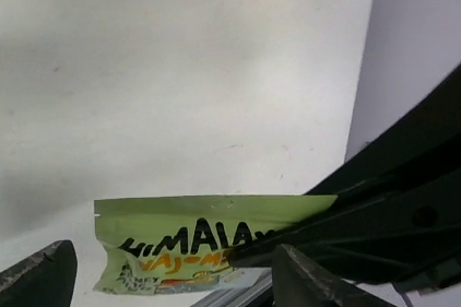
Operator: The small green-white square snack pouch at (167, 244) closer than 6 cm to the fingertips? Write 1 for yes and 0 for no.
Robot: 1
